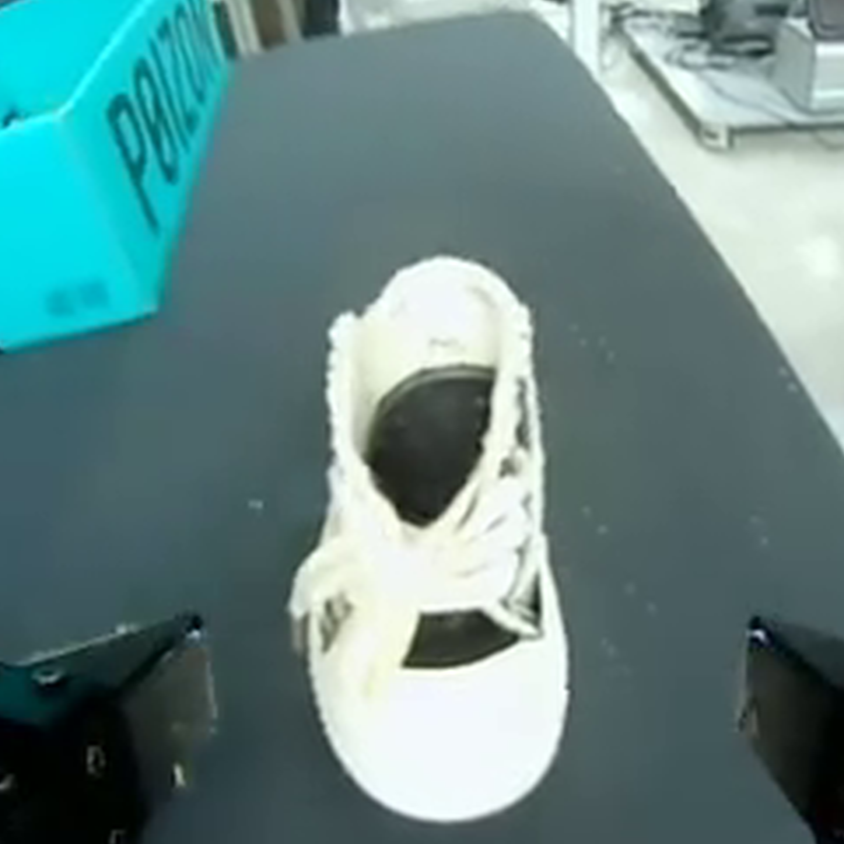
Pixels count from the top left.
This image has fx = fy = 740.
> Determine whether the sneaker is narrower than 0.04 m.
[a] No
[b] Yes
[a]
